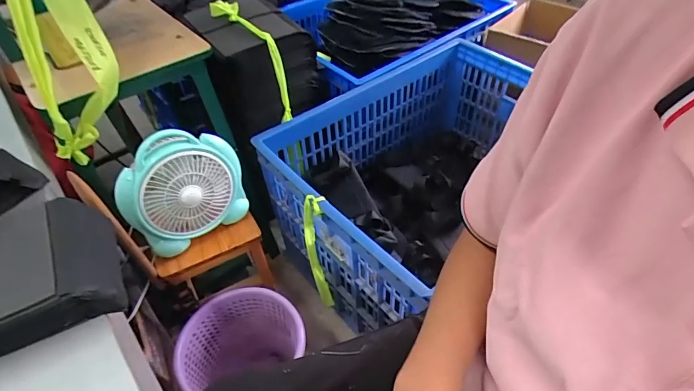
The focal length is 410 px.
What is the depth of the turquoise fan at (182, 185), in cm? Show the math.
Edges: (122, 217), (236, 153)
Actual size ~ 27.0 cm
Size in the image = sqrt((236 - 122)**2 + (217 - 153)**2) = 131 px
Distance = focal length * actual size / size in the image = 410 * 27.0 / 131 = 84.5 cm
